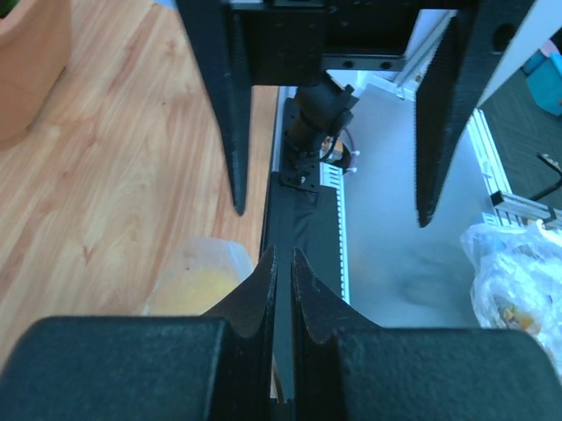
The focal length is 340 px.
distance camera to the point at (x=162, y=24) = 61.5 cm
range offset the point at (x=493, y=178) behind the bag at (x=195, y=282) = 38.2 cm
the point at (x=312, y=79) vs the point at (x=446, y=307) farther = The point at (x=446, y=307)
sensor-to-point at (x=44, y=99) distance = 42.2 cm
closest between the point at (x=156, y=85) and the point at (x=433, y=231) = The point at (x=156, y=85)
